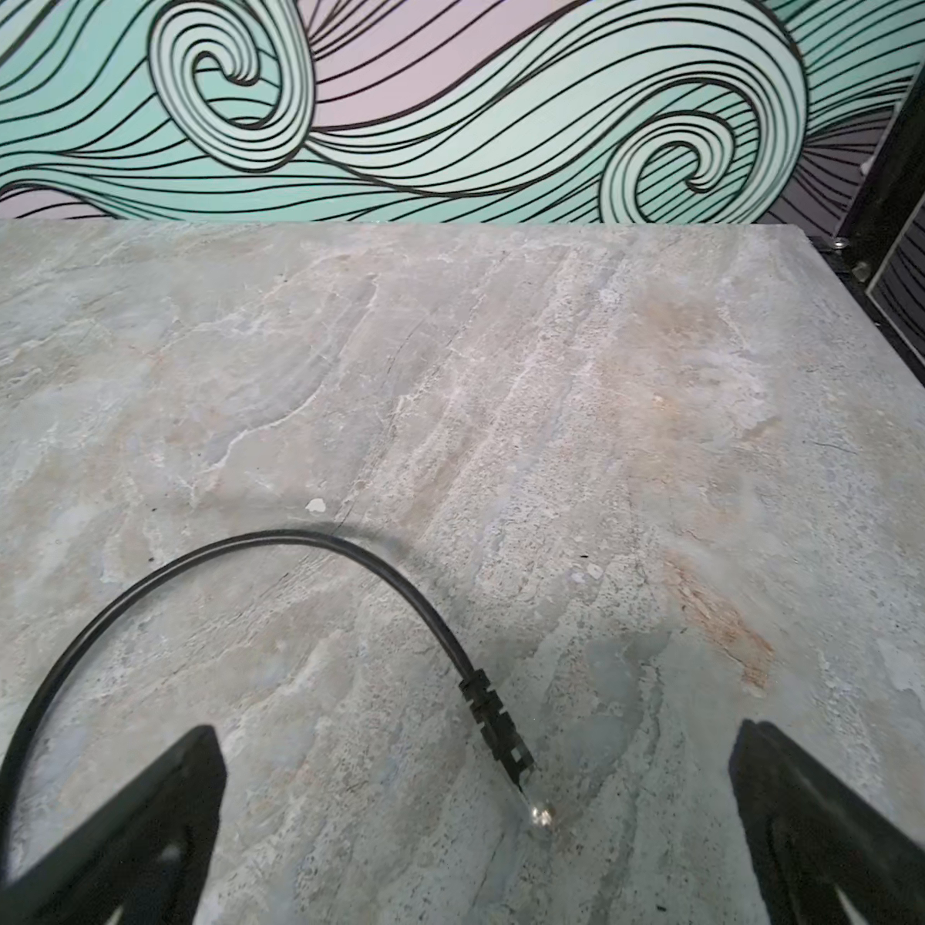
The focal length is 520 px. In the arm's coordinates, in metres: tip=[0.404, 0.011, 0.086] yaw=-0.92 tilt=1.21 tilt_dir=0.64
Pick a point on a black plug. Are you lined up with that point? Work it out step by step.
Black plug: pixel (506, 743)
Where the gripper would land if it went straight down: (466, 836)
Offset right in the picture ≈ 0.012 m
Offset up in the picture ≈ 0.020 m
Picture right, in the arm's axes = (cos(yaw), sin(yaw)) = (cos(-0.92), sin(-0.92)) = (0.606, -0.796)
Picture up, in the arm's axes = (-sin(yaw), cos(yaw)) = (0.796, 0.606)
Move = offset right × picture right + offset up × picture up = 0.012 × (0.606, -0.796) + 0.020 × (0.796, 0.606) = (0.023, 0.003) m
Target = tip + move = (0.404, 0.011) + (0.023, 0.003) = (0.427, 0.014) m
Distance to move = √(0.023² + 0.003²) = 0.023 m
Lined up (within 0.02 m)? 0.023 ≥ 0.02, so no
